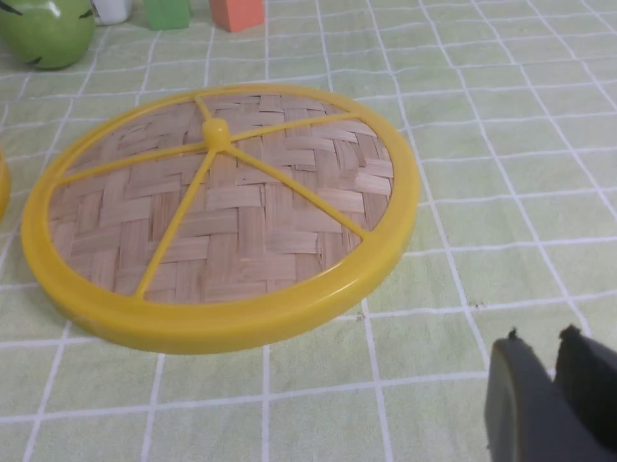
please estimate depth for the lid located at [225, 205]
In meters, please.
0.304 meters

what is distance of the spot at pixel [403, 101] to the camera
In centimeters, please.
42.8 centimeters

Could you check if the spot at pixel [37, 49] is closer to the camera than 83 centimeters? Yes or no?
Yes

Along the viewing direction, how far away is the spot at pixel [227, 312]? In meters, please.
0.264 meters

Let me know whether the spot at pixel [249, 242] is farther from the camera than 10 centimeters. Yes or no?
Yes

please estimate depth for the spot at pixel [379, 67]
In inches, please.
18.4 inches

